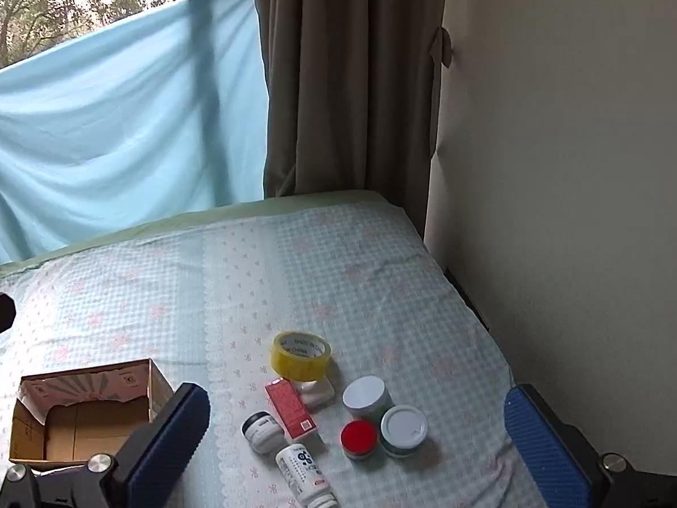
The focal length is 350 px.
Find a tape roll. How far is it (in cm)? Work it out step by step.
Location: (298, 357)
Edges: (271, 350), (327, 362)
Apparent size = sqrt((327 - 271)^2 + (362 - 350)^2) = 57 px
Actual size ≈ 9.1 cm
Depth = focal length * actual size / apparent size = 350 * 9.1 / 57 = 55.9 cm
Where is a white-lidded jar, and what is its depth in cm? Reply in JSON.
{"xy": [365, 398], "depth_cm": 50.1}
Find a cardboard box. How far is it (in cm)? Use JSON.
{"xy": [74, 414], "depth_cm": 46.9}
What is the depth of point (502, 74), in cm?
59.7
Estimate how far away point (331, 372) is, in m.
0.587
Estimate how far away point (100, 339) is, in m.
0.595
